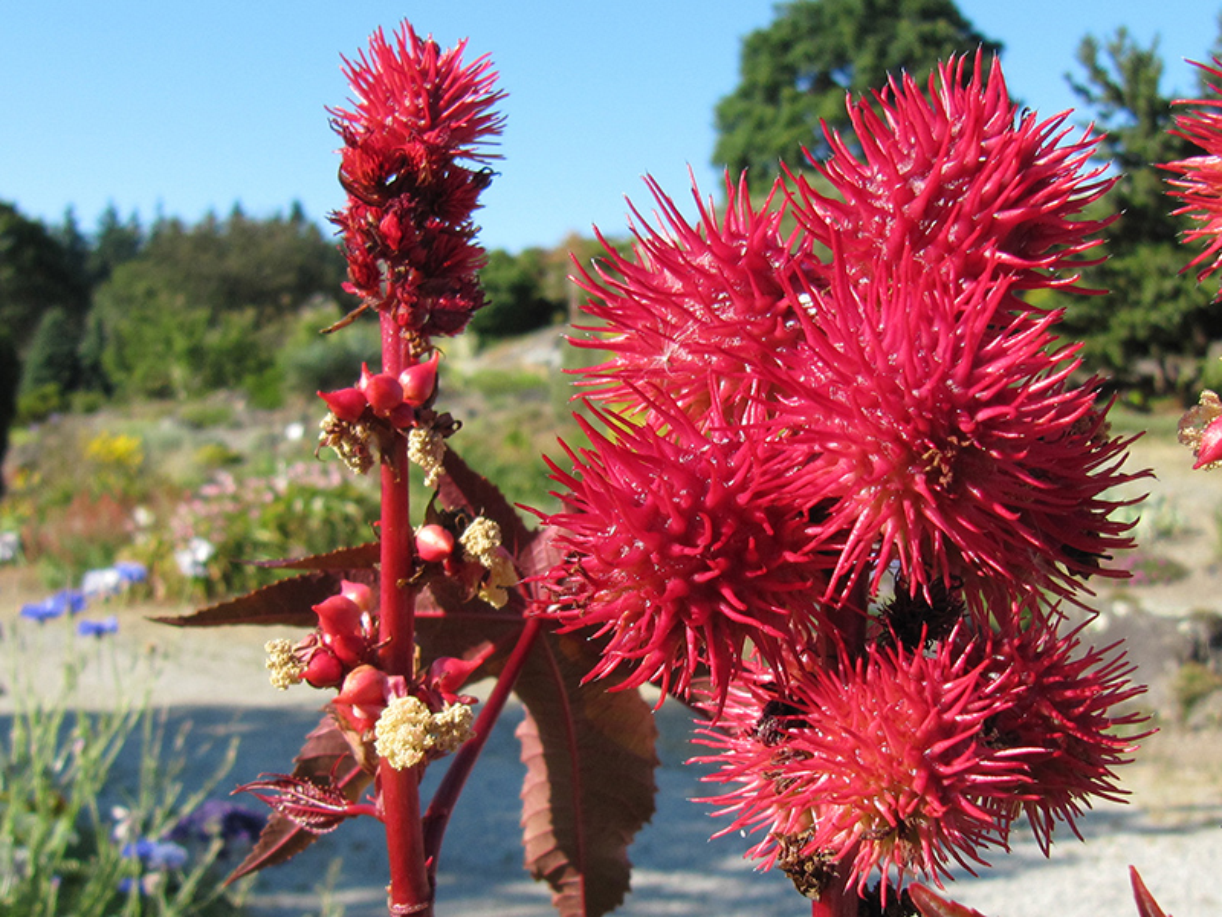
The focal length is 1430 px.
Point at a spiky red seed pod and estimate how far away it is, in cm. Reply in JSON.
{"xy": [949, 439], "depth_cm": 13.6}
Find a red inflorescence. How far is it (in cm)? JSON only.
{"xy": [863, 491], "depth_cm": 13.7}
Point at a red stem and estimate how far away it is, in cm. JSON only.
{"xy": [474, 746], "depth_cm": 16.5}
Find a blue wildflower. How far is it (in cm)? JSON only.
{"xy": [220, 826], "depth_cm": 65.7}
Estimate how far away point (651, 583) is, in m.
0.141
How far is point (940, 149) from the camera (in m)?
0.151
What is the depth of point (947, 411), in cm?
13.7
